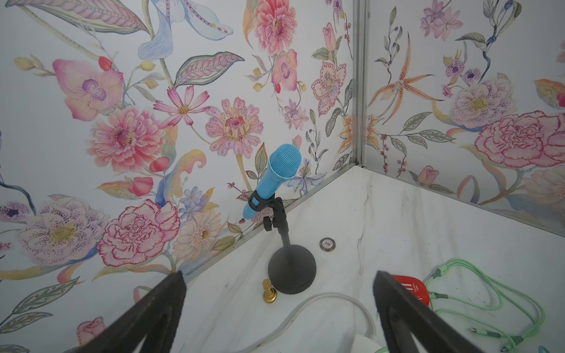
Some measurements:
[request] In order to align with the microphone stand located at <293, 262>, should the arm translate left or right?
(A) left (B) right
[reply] B
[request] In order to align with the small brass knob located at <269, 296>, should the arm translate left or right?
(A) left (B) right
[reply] A
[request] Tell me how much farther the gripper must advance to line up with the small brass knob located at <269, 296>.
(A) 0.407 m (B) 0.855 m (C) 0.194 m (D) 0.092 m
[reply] C
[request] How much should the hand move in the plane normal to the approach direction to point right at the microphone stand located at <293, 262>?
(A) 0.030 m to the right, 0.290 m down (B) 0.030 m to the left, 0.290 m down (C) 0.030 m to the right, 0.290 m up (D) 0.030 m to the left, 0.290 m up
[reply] A
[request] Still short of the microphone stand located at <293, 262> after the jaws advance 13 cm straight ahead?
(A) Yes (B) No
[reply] A
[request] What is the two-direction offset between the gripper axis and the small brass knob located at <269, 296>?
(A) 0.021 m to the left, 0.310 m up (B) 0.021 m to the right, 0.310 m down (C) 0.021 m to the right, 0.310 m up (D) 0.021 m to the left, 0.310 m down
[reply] D
